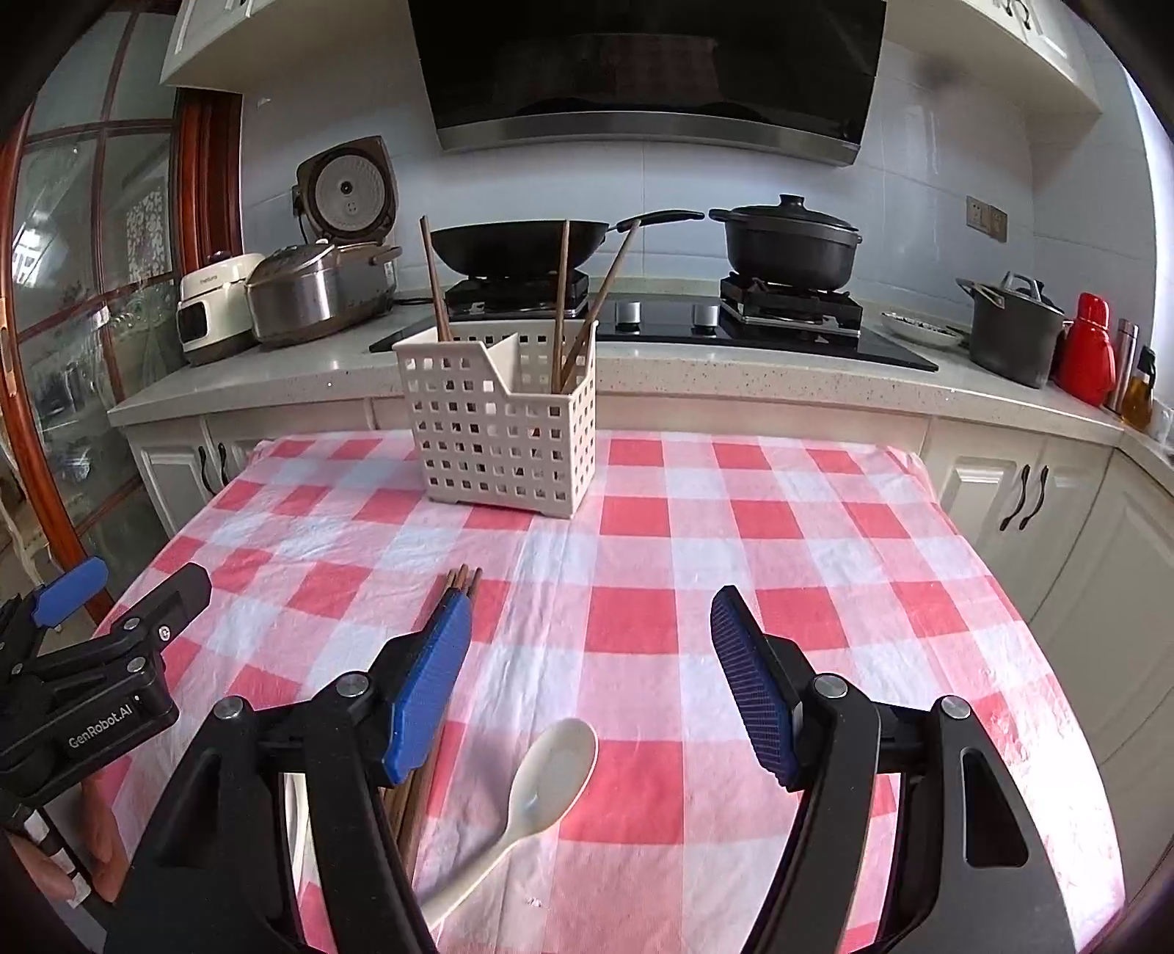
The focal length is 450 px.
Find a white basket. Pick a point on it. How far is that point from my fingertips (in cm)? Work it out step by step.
Where the fingertips would meet: pixel (593, 610), depth ≈ 12.9 cm
White basket: pixel (495, 439), depth ≈ 34.8 cm
Ahead = object depth − fingertip depth = 34.8 − 12.9 = 21.9 cm
Right of the fingertips ≈ -7.5 cm
Down from the fingertips ≈ -7.3 cm
Straight-line distance = √(ahead² + right² + down²) = √(21.9² + (-7.5)² + (-7.3)²) = 24.3 cm
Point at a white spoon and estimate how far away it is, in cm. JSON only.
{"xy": [552, 776], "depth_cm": 17.7}
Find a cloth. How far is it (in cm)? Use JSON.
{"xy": [328, 555], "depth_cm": 33.2}
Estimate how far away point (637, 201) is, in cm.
86.6
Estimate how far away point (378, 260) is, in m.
0.78
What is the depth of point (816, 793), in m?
0.05
